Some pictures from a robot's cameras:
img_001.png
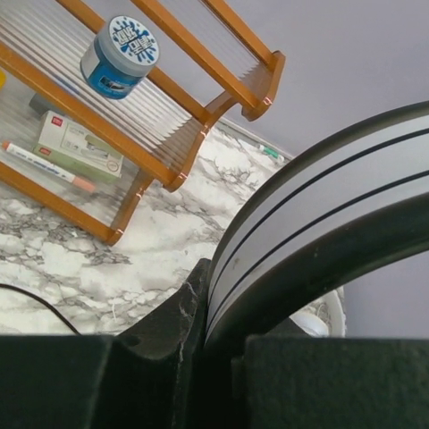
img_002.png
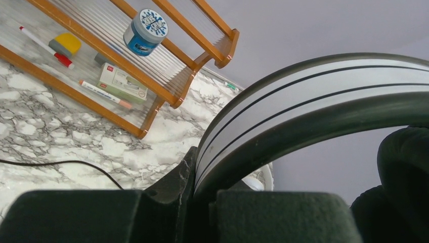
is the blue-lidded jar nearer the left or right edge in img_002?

Left

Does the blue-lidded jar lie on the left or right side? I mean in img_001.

Left

